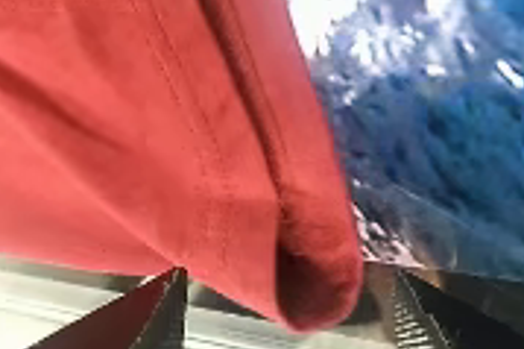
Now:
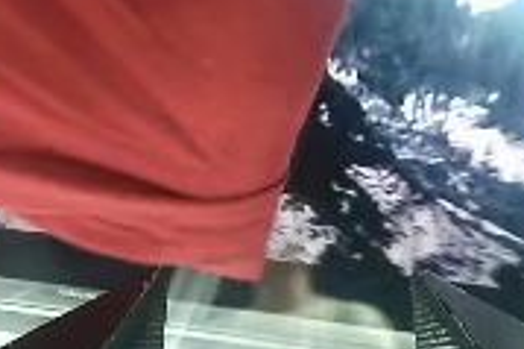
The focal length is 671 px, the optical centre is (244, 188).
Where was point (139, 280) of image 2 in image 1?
on the gripper
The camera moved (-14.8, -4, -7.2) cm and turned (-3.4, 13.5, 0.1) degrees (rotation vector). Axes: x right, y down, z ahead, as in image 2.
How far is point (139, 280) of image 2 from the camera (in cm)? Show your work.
Same point in image 1: it moves with the camera, so can't triangulate
Depth ≈ 15.5 cm
